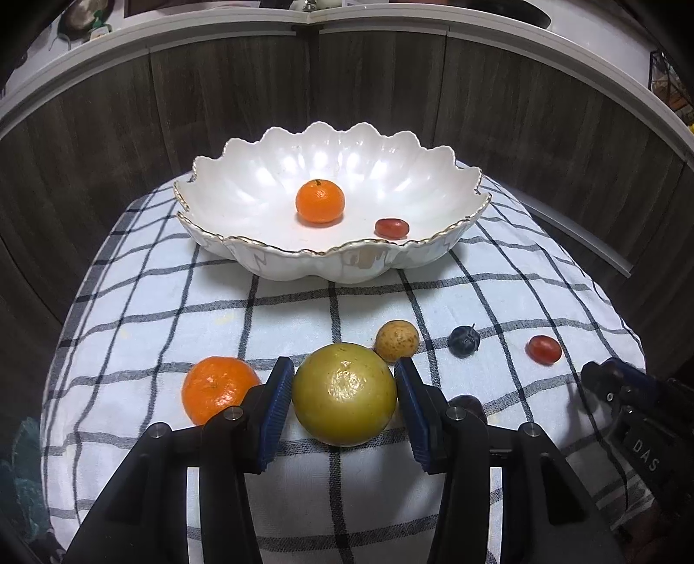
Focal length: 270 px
depth of the spot at pixel column 265, row 182
288 millimeters
How far is the spot at pixel column 535, row 334 from me, looking through this camera?
169 millimeters
So is the spot at pixel column 501, row 167 further from the camera than 690 millimeters, would you say?
No
